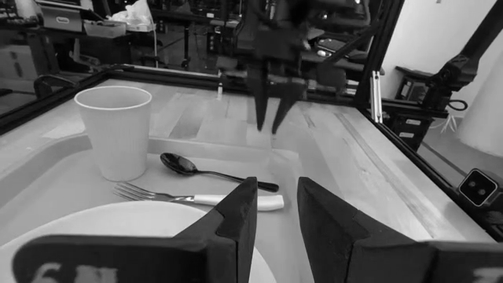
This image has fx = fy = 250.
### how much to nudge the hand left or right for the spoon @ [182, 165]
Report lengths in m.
Laterally, the spoon @ [182, 165] lies away from the gripper tips by 0.111m to the left.

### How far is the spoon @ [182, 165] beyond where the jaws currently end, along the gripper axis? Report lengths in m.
Along the tool axis, the spoon @ [182, 165] sits beyond the tool tip by 0.230m.

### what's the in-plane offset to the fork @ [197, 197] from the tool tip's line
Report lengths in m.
Pointing the fingers straight at the fork @ [197, 197] calls for a shift of 0.082m to the left and 0.117m down.

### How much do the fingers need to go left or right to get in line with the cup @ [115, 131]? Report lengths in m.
The arm's lateral step to align the jaws with the cup @ [115, 131] is 0.164m to the left.

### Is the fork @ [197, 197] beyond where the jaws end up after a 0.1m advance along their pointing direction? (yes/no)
yes

